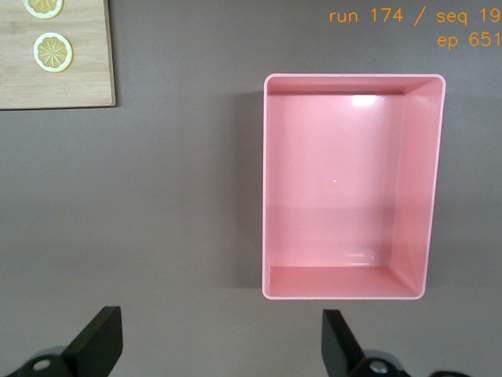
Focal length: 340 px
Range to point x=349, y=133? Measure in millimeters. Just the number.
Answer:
563
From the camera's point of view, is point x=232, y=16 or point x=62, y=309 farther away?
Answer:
point x=62, y=309
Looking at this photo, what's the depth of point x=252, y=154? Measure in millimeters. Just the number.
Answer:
569
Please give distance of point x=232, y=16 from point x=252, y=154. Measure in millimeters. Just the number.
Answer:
217
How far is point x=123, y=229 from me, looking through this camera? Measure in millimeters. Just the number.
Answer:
592
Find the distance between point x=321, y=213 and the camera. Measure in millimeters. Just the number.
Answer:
586
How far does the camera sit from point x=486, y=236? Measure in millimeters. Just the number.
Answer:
590
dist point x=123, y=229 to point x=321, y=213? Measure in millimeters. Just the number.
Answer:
345
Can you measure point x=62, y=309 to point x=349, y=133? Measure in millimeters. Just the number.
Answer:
601
